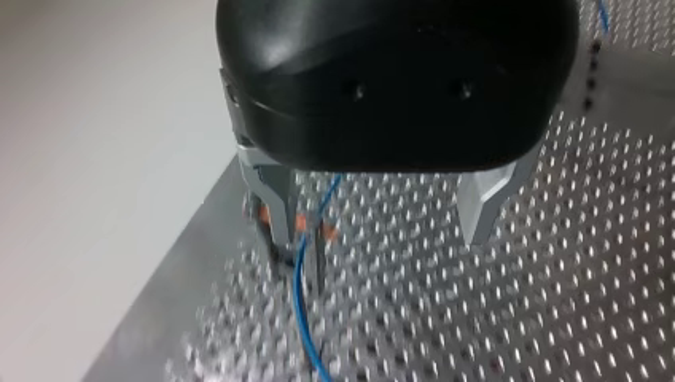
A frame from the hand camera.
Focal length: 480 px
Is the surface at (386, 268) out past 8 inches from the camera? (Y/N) Y
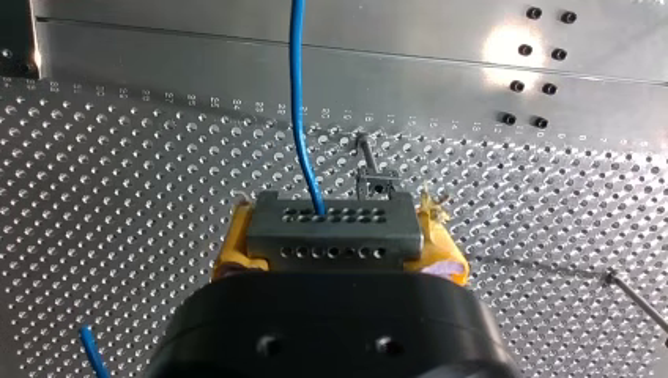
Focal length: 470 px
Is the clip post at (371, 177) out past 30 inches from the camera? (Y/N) N
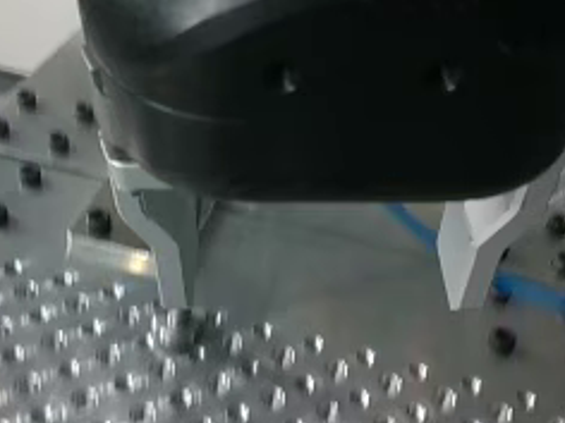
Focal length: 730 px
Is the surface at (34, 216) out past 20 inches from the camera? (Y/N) N
